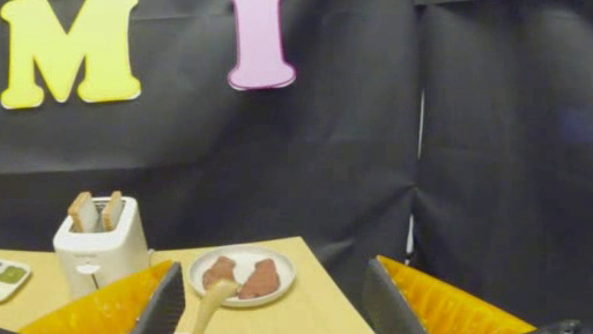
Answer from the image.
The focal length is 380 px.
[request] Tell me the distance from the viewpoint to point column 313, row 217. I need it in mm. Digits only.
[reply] 1073
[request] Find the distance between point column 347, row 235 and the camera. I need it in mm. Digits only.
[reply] 1132
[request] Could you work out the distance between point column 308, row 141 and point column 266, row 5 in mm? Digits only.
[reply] 429
